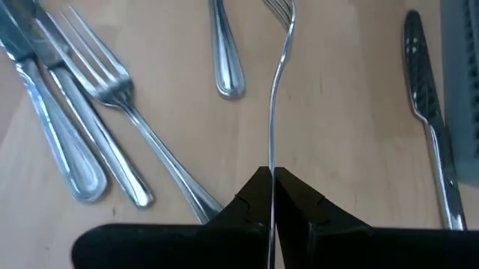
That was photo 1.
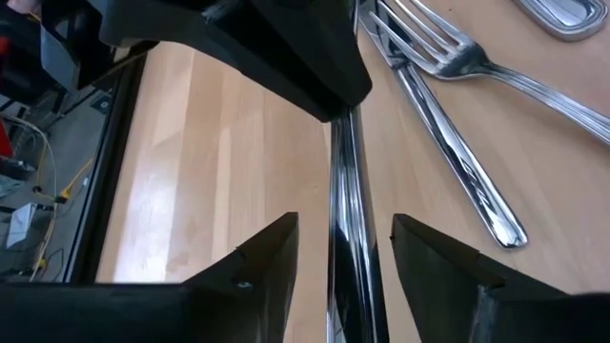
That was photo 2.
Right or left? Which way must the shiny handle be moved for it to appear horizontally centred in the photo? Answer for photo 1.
right
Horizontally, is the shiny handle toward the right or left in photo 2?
right
